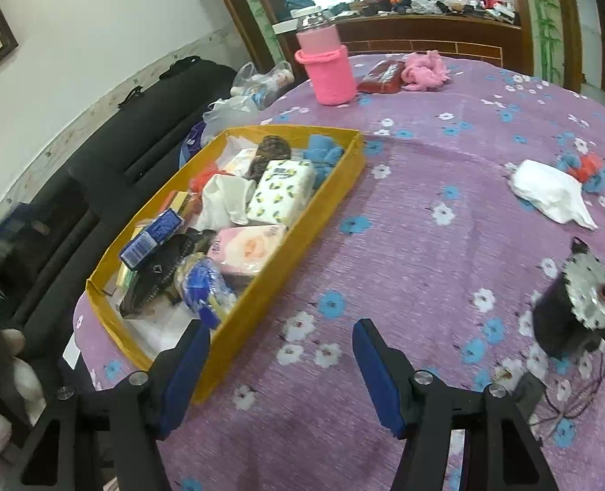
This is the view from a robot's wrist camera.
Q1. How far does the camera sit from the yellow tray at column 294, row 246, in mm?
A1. Approximately 219 mm.

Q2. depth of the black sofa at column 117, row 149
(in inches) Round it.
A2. Maybe 37 in.

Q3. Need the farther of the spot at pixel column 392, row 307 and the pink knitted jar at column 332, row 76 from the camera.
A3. The pink knitted jar at column 332, row 76 is further.

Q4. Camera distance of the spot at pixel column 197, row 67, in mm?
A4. Roughly 1128 mm.

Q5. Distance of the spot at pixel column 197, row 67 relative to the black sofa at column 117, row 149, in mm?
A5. It comes to 612 mm.

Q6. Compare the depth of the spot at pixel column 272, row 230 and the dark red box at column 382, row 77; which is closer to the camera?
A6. The spot at pixel column 272, row 230 sits closer.

